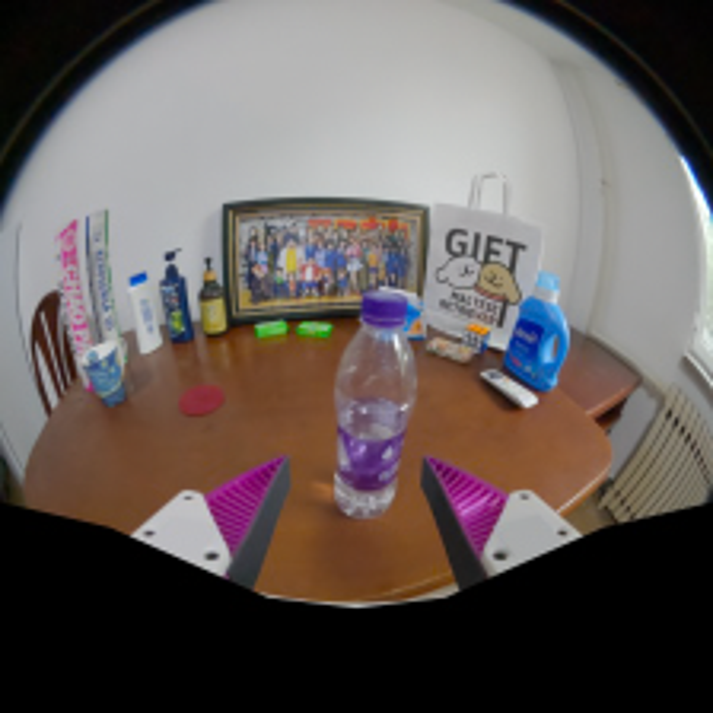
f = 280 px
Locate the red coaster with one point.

(202, 405)

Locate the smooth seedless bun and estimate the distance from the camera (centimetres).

Smooth seedless bun not found

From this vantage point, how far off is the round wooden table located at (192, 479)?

28.3 centimetres

